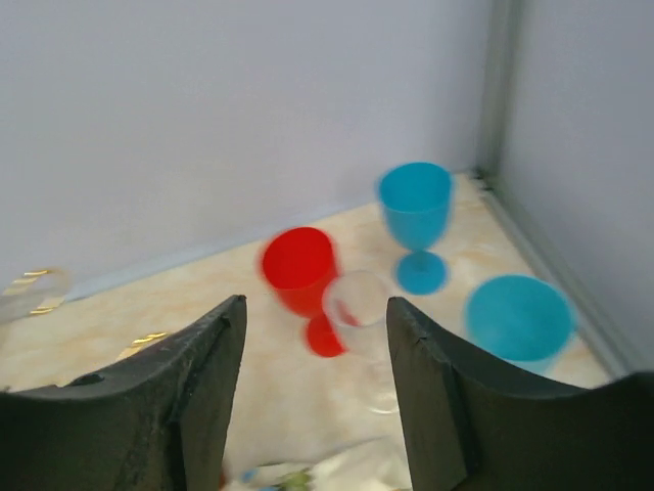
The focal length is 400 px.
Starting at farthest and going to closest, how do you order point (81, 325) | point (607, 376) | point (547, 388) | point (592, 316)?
point (81, 325), point (592, 316), point (607, 376), point (547, 388)

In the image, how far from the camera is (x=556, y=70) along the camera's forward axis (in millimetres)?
454

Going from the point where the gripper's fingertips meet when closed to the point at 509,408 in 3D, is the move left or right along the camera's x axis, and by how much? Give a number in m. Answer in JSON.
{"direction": "right", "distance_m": 0.029}

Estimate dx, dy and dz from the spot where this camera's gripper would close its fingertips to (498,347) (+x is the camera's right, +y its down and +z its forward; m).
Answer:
(0.167, 0.073, 0.230)

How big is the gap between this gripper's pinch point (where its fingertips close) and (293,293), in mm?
248

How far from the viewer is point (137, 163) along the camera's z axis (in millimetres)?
546

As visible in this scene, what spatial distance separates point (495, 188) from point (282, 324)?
0.411 meters

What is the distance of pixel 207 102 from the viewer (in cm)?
50.7

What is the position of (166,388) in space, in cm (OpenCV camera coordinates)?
(-3.0, 2.6, 7.4)

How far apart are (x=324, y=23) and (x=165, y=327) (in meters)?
0.470

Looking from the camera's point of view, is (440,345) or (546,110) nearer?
(440,345)

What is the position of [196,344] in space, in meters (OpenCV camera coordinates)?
(-0.032, 0.024, 0.099)

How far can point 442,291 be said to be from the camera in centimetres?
54.6

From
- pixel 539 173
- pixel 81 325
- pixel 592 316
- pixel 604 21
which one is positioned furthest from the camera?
pixel 81 325

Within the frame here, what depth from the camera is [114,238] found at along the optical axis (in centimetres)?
63.6

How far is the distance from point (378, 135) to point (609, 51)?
0.297m

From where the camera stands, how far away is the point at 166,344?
99mm

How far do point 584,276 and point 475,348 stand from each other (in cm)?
51.7

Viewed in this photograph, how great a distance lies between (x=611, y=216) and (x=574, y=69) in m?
0.165

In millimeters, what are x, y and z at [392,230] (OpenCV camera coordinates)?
(76, -21, 460)

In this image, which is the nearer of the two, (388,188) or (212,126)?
(388,188)

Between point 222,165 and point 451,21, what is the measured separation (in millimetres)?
359

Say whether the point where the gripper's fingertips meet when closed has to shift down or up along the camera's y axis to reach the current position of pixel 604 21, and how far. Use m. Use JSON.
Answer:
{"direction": "up", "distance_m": 0.233}

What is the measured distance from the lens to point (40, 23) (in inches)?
16.01

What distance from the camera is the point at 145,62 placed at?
457 mm

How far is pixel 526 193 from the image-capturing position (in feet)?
1.980

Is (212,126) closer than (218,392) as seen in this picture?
No
